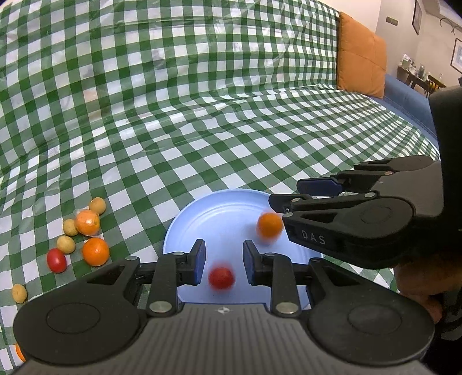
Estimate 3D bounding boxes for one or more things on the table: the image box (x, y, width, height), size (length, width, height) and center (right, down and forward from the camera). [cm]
1. small brown longan fruit: [57, 235, 18, 19], [2.4, 2.4, 2.2], [-23.0, 8.2, 23.0] cm

